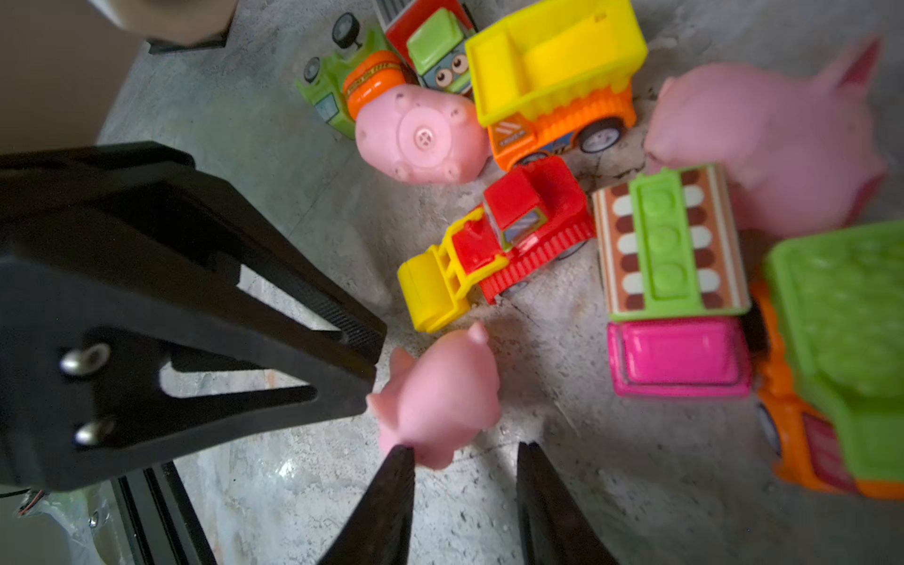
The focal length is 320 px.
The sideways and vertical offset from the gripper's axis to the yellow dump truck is 25 millimetres right and 96 millimetres up.
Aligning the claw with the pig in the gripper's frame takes 6 millimetres left and 17 millimetres up.
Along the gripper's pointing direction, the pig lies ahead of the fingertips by 7 millimetres.
